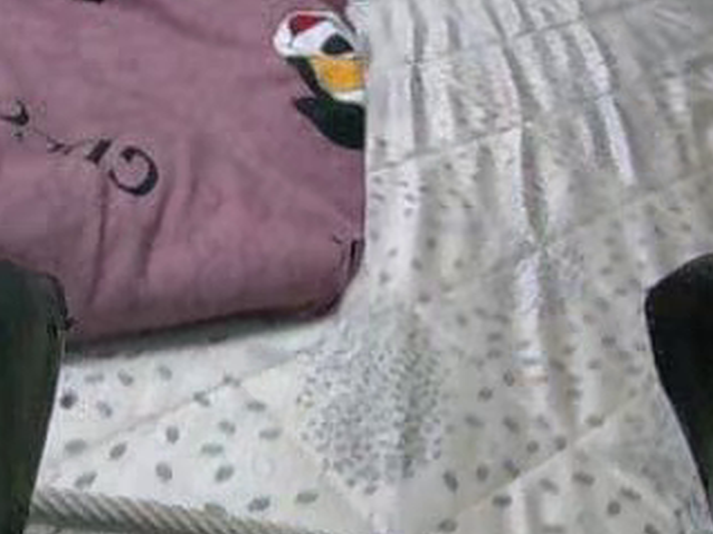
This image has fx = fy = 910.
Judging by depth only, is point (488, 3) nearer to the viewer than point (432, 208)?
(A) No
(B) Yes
A
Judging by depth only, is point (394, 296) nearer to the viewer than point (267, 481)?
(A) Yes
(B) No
B
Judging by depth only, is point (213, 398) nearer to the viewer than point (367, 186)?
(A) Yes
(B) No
A
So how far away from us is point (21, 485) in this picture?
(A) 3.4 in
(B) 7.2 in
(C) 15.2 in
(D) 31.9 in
A
